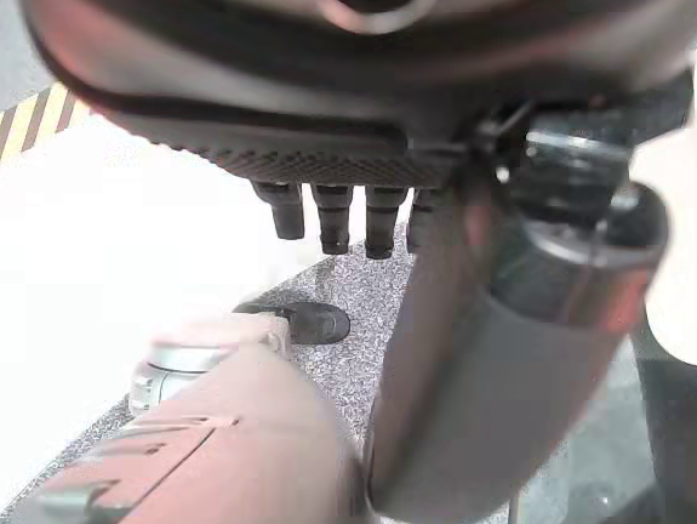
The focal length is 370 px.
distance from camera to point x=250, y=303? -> 60.9 centimeters.
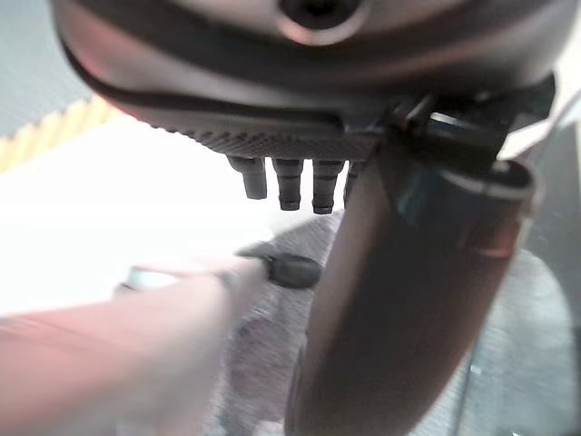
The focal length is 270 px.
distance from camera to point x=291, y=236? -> 60.0 centimeters.
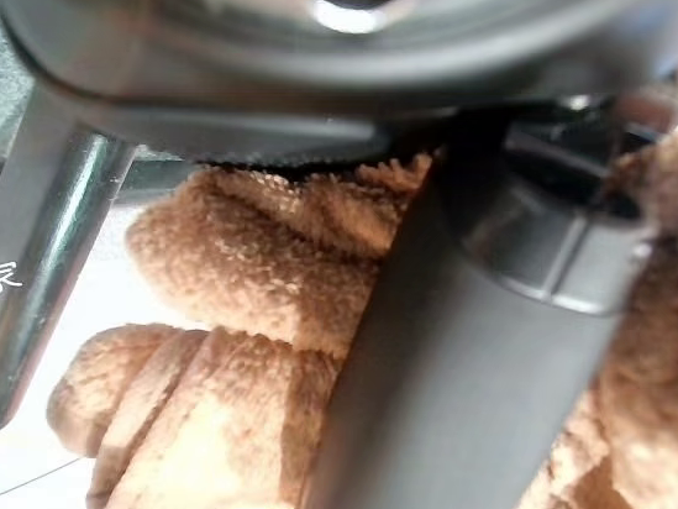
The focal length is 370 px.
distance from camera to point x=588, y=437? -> 7.5 centimeters.
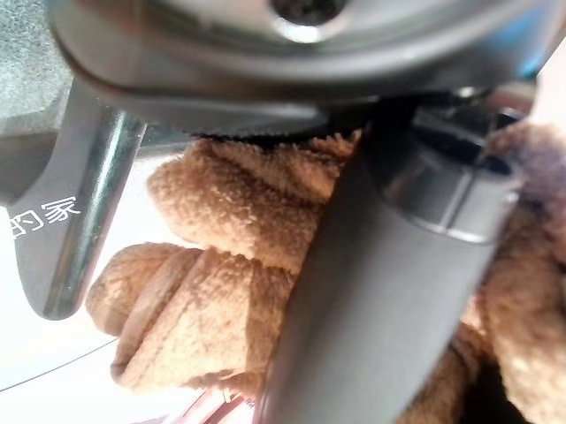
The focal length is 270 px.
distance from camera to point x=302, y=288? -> 6.7 centimeters.
